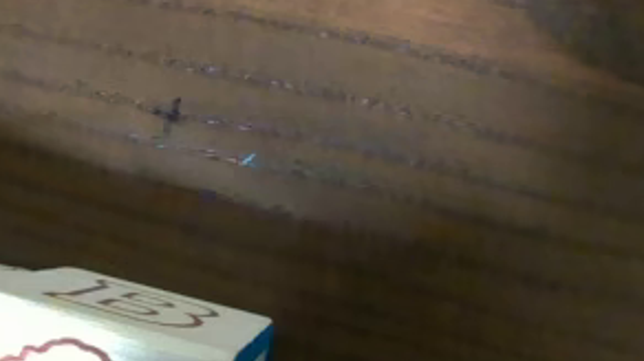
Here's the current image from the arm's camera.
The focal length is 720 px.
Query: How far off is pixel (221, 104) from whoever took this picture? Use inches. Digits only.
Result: 3.9
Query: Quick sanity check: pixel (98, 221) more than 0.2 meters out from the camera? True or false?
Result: False.
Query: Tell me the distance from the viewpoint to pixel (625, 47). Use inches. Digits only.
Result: 3.8
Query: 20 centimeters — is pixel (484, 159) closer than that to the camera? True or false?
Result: True.
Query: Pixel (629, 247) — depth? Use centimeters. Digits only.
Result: 9.5
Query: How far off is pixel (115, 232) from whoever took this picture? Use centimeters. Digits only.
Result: 10.0
